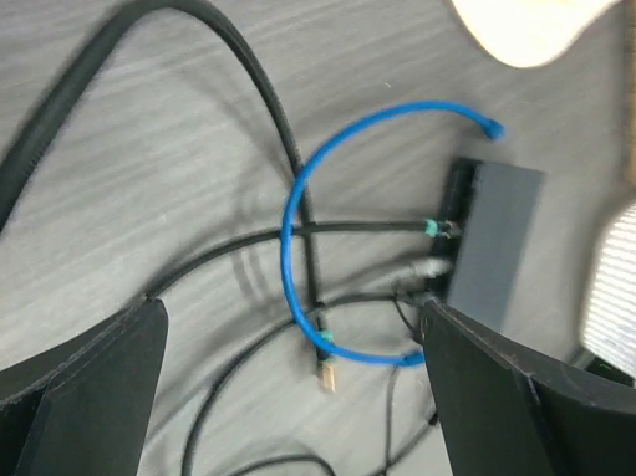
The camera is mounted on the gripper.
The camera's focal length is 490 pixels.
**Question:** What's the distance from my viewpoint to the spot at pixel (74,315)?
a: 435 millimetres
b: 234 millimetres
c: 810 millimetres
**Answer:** b

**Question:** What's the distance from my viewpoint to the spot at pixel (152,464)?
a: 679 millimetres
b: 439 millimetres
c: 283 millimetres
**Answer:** c

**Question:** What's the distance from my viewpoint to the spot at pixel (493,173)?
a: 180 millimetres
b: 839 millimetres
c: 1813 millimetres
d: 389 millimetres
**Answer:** d

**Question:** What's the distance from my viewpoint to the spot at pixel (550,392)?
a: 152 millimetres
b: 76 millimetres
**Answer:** b

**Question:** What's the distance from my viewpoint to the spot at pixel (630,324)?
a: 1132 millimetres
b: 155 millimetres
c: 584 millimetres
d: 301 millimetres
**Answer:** c

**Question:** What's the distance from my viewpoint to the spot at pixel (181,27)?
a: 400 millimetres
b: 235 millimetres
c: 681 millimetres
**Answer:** b

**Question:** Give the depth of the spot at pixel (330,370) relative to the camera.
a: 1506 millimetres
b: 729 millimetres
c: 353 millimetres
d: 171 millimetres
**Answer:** c

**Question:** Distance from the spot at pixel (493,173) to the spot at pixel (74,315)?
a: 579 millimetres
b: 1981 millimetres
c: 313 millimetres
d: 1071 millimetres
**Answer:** c

